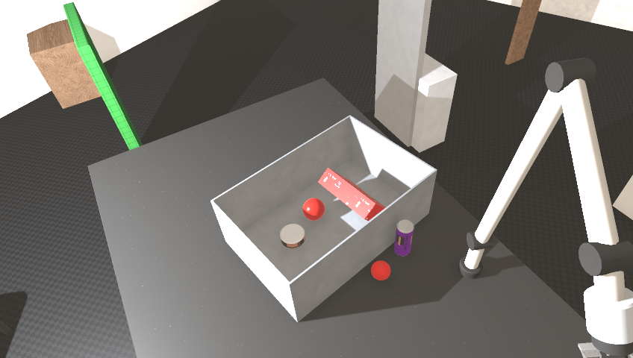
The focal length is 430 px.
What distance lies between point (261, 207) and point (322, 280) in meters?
0.403

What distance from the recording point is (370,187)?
161.6 centimetres

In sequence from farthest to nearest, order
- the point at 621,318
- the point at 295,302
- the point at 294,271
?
the point at 294,271 > the point at 295,302 > the point at 621,318

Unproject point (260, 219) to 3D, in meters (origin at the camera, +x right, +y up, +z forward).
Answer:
(-0.204, -0.147, 1.544)

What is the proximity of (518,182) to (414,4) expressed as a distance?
4.960 feet

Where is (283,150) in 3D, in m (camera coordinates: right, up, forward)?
(-0.140, 0.121, 1.798)

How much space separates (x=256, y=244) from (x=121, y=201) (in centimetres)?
59.9

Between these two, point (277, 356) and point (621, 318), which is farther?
point (277, 356)

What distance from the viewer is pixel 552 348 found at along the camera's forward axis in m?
1.167

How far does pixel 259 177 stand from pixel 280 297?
394mm

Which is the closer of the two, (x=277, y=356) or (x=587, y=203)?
(x=587, y=203)

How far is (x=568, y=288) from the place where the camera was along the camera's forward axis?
2.053 metres

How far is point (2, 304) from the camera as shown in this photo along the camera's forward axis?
2202 mm

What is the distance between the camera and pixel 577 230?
2274mm

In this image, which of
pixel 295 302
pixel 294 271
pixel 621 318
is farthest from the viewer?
pixel 294 271

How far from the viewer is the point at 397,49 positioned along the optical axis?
8.115ft

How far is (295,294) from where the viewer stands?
3.825ft

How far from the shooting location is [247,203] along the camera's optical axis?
4.752 feet

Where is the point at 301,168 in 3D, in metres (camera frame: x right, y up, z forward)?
(-0.053, 0.037, 1.550)

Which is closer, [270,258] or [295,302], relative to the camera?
[295,302]

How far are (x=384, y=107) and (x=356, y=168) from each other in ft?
4.231

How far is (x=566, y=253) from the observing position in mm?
2185

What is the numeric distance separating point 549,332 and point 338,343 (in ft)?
1.939
